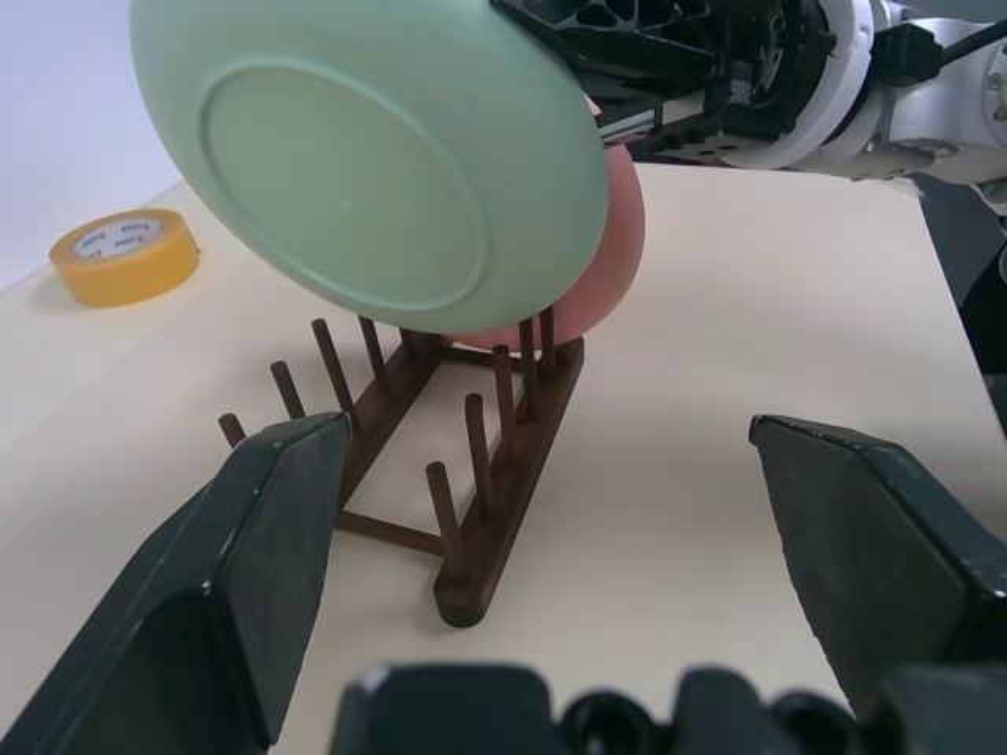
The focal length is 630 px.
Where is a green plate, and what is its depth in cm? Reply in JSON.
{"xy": [400, 150], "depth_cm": 18.3}
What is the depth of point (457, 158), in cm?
17.8
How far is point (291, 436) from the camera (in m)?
0.082
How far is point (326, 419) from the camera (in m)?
0.096
